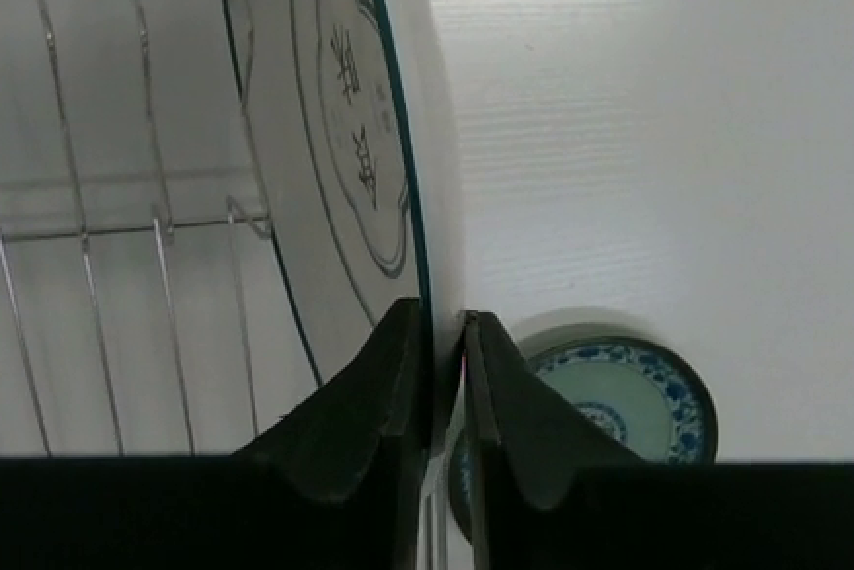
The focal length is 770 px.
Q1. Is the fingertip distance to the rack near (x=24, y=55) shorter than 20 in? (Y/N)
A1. Y

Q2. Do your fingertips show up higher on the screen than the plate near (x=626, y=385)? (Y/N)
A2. Y

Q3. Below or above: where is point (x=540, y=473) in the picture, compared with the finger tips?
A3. below

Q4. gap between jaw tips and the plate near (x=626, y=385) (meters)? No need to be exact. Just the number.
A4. 0.29

